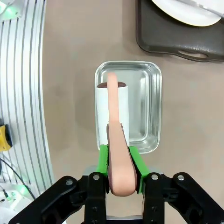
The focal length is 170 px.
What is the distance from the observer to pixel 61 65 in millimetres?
346

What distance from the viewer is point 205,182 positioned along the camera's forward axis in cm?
43.5

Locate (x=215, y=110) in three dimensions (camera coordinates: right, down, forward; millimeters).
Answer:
(275, -6, 397)

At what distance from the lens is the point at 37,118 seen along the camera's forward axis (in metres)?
0.506

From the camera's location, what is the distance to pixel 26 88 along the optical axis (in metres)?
0.487

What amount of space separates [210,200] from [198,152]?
38.7cm

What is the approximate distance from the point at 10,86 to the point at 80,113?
0.971ft

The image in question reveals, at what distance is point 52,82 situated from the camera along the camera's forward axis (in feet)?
1.151

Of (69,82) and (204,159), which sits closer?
(69,82)

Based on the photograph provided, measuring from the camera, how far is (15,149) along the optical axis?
51.6 cm

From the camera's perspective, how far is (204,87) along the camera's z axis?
38.3cm

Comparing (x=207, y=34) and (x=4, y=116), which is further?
(x=4, y=116)

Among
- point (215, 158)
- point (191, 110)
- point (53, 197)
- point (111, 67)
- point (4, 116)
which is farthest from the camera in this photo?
point (4, 116)

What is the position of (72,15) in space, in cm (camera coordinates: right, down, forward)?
(-9.2, -21.5, 32.9)

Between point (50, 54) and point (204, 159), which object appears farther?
point (204, 159)

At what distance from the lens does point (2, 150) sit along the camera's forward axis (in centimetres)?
45.4

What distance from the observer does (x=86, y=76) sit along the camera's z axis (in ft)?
1.166

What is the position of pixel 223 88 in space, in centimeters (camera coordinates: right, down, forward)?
(29.9, -6.7, 38.9)

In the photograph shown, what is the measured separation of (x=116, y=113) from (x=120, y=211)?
373 mm

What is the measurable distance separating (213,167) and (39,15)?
2.354ft

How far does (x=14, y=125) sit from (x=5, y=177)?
222 millimetres

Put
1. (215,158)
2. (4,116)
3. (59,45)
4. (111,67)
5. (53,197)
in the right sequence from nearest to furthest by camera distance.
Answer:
(53,197) < (111,67) < (59,45) < (215,158) < (4,116)

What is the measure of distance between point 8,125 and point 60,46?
342 mm
